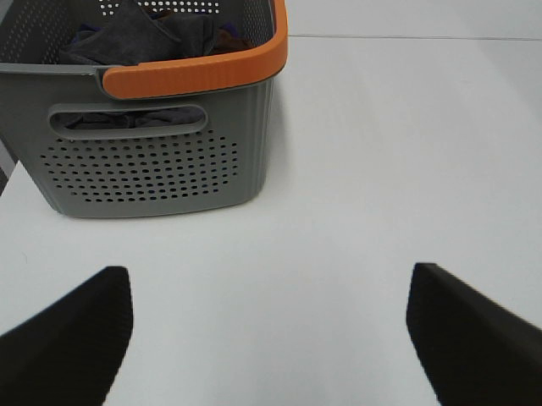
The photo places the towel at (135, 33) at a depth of 47.5 centimeters.
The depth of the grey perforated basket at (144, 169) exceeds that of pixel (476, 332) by 29.8 centimeters.
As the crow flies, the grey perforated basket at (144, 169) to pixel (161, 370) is 17.2 centimeters.
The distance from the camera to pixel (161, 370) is 34.3 centimeters.
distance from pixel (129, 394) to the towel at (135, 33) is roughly 36.8 centimeters
